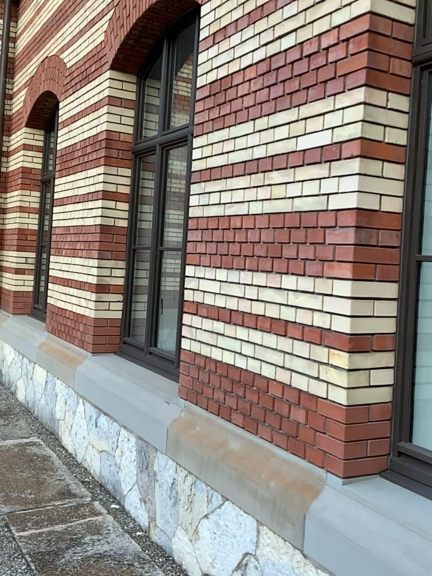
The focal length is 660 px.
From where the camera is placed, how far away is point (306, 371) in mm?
2868

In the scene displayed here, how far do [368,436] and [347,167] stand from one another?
3.54 ft

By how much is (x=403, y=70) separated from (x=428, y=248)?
771mm

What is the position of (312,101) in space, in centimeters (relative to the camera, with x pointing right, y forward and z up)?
(42, 284, 81)

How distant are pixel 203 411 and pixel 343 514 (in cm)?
139

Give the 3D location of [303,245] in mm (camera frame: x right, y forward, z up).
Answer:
(385, 2900, 186)

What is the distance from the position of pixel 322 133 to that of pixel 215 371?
4.77ft

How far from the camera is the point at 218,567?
3.30m

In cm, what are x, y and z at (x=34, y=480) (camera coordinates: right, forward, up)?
(-124, 470, -131)

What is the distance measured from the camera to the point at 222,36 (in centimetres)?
363

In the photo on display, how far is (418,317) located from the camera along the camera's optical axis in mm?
2881

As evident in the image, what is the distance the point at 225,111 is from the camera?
3.56 m

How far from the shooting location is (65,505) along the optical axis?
4366mm

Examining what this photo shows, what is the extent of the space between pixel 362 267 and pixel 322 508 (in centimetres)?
94

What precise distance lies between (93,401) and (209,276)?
175cm

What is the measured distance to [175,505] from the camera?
12.4ft

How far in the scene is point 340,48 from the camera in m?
2.69

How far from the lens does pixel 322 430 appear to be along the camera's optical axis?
2755 millimetres
